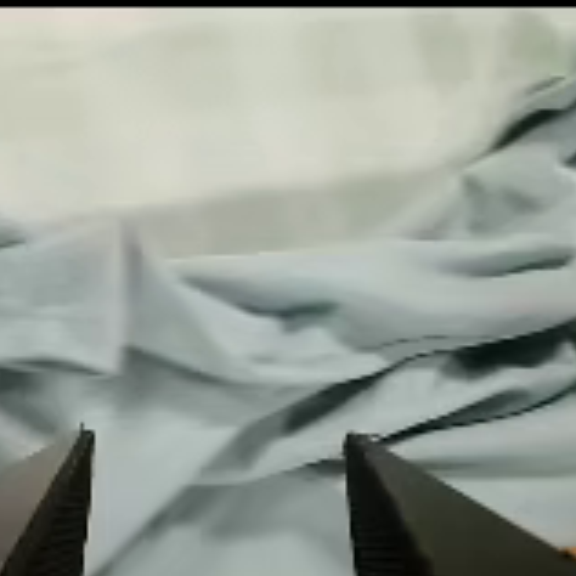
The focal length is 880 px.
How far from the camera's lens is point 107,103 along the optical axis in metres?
0.355

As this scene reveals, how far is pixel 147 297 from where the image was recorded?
13.49 inches

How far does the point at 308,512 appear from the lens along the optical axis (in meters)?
0.384

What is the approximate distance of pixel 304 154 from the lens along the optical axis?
1.339 ft

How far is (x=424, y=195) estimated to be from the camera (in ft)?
1.468

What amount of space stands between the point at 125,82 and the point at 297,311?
0.118m

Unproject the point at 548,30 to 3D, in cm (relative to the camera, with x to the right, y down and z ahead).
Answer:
(14.9, -14.8, 52.1)

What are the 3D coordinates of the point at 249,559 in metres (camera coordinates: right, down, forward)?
(-0.016, 0.115, 0.365)

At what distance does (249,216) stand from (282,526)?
136 millimetres

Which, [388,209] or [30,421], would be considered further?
[388,209]

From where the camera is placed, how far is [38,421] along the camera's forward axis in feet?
1.050

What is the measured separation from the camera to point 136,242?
13.91 inches

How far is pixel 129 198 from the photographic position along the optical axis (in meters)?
0.355

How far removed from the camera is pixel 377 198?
0.430 metres

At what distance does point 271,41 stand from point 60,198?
0.432ft

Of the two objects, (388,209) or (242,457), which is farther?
(388,209)

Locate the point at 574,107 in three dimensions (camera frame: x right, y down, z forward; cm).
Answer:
(15.8, -10.0, 50.1)

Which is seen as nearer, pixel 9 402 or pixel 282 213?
pixel 9 402

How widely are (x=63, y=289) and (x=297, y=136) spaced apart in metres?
0.136

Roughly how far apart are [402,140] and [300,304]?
125mm

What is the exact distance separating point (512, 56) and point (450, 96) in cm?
5.8
